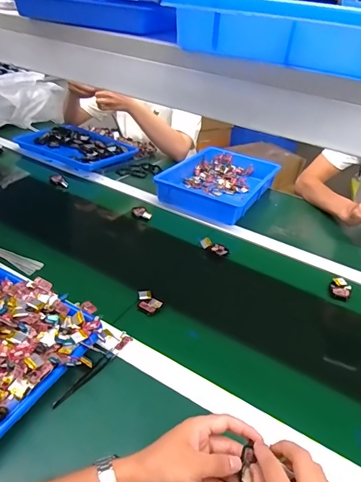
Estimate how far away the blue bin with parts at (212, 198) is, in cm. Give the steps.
Edge pixels: (156, 174), (256, 201)
True size ≈ 28.6 cm
Size in the image = sqrt((256 - 156)^2 + (201 - 174)^2) = 104 px
Focal length ≈ 370 px
Distance = focal length * true size / size in the image = 370 * 28.6 / 104 = 101.8 cm
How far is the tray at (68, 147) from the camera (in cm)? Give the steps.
Edge pixels: (13, 139), (138, 151)
True size ≈ 40.4 cm
Size in the image = sqrt((138 - 13)^2 + (151 - 139)^2) = 126 px
Distance = focal length * true size / size in the image = 370 * 40.4 / 126 = 118.6 cm
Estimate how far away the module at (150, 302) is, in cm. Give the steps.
Edge pixels: (137, 303), (163, 303)
True size ≈ 4.6 cm
Size in the image = 163 - 137 = 26 px
Distance = focal length * true size / size in the image = 370 * 4.6 / 26 = 65.5 cm
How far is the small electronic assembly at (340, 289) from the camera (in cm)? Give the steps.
Edge pixels: (340, 277), (340, 300)
True size ≈ 4.7 cm
Size in the image = 300 - 277 = 23 px
Distance = focal length * true size / size in the image = 370 * 4.7 / 23 = 75.6 cm
